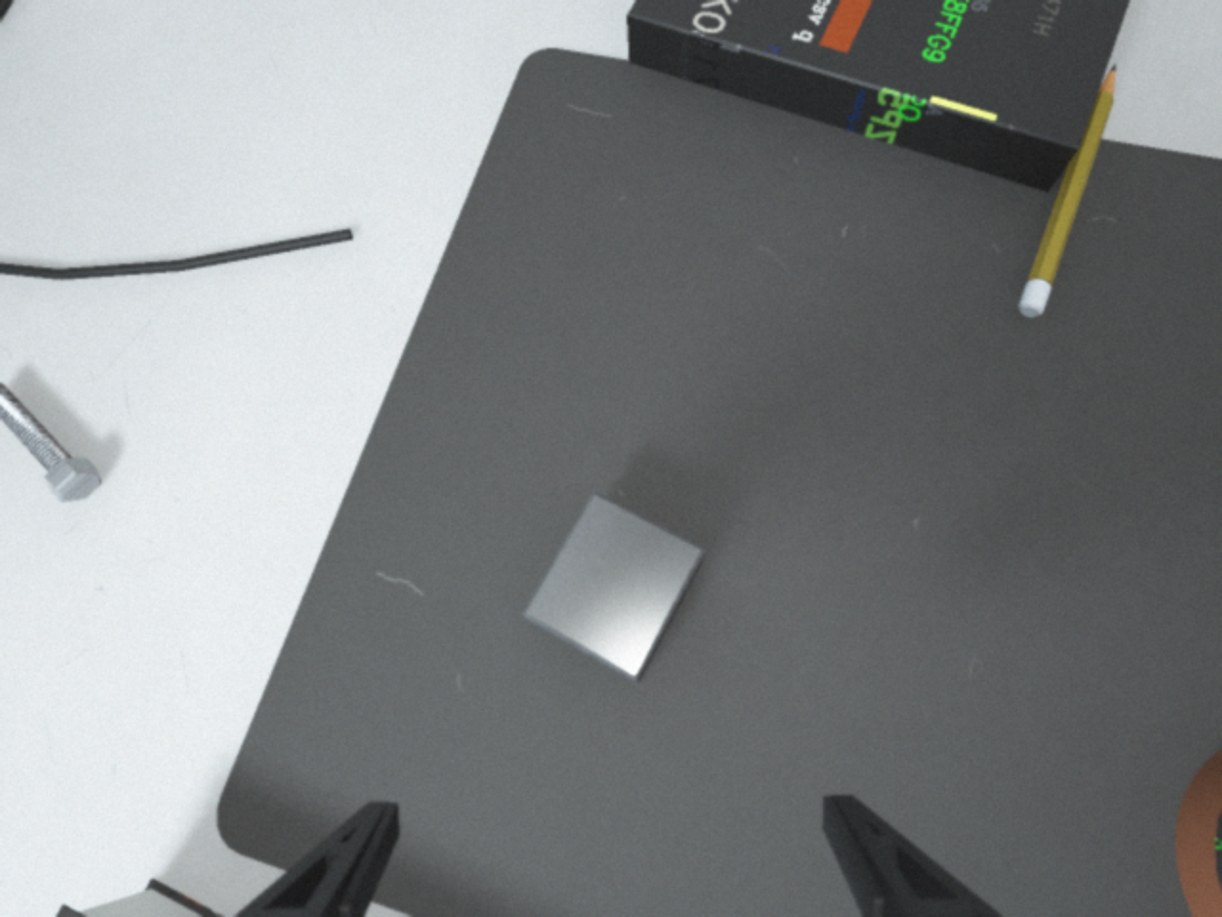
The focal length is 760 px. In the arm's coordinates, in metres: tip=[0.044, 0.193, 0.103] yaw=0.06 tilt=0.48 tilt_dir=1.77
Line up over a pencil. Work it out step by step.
Pencil: at (1066, 205)
Where the gripper would land: (625, 791)
Offset right in the image ≈ 0.147 m
Offset up in the image ≈ 0.176 m
Image right, in the arm's axes = (cos(yaw), sin(yaw)) = (cos(0.06), sin(0.06)) = (0.998, 0.060)
Image up, in the arm's axes = (-sin(yaw), cos(yaw)) = (-0.060, 0.998)
Move = offset right · image right + offset up · image up = 0.147 · (0.998, 0.060) + 0.176 · (-0.060, 0.998) = (0.136, 0.184) m
Goal = tip + move = (0.044, 0.193) + (0.136, 0.184) = (0.180, 0.377) m
Distance to move = √(0.136² + 0.184²) = 0.229 m
Already lined up (within 0.02 m)? 0.229 ≥ 0.02, so no
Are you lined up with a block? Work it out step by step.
Block: at (615, 585)
Where the gripper would land: (625, 791)
Offset right in the image ≈ -0.001 m
Offset up in the image ≈ 0.052 m
Image right, in the arm's axes = (cos(yaw), sin(yaw)) = (cos(0.06), sin(0.06)) = (0.998, 0.060)
Image up, in the arm's axes = (-sin(yaw), cos(yaw)) = (-0.060, 0.998)
Move = offset right · image right + offset up · image up = -0.001 · (0.998, 0.060) + 0.052 · (-0.060, 0.998) = (-0.004, 0.052) m
Goal = tip + move = (0.044, 0.193) + (-0.004, 0.052) = (0.040, 0.245) m
Distance to move = √((-0.004)² + 0.052²) = 0.052 m
Lined up (within 0.02 m)? 0.052 ≥ 0.02, so no
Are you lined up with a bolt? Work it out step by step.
Bolt: at (48, 451)
Where the gripper would land: (625, 791)
Offset right in the image ≈ -0.181 m
Offset up in the image ≈ 0.101 m
Image right, in the arm's axes = (cos(yaw), sin(yaw)) = (cos(0.06), sin(0.06)) = (0.998, 0.060)
Image up, in the arm's axes = (-sin(yaw), cos(yaw)) = (-0.060, 0.998)
Move = offset right · image right + offset up · image up = -0.181 · (0.998, 0.060) + 0.101 · (-0.060, 0.998) = (-0.187, 0.090) m
Goal = tip + move = (0.044, 0.193) + (-0.187, 0.090) = (-0.143, 0.283) m
Distance to move = √((-0.187)² + 0.090²) = 0.208 m
Lined up (within 0.02 m)? 0.208 ≥ 0.02, so no
